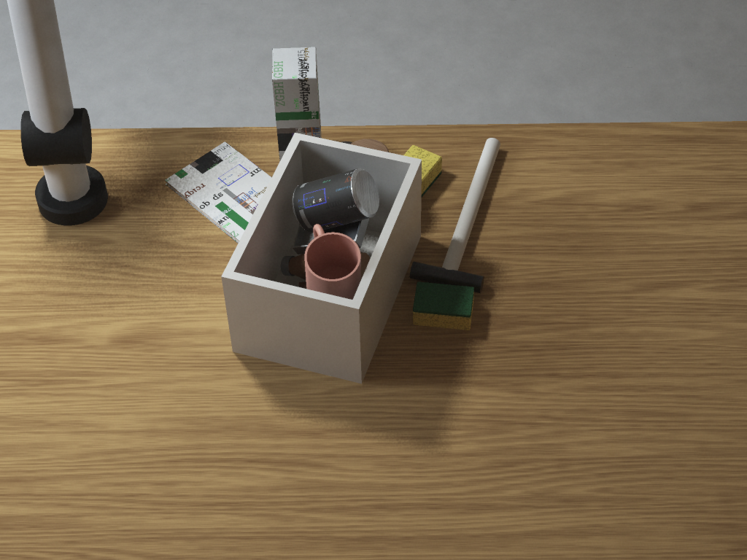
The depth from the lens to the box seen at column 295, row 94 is 2.20 m.
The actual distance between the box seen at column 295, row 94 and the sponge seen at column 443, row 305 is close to 0.41 m.
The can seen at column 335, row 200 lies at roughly 2.04 m from the camera.
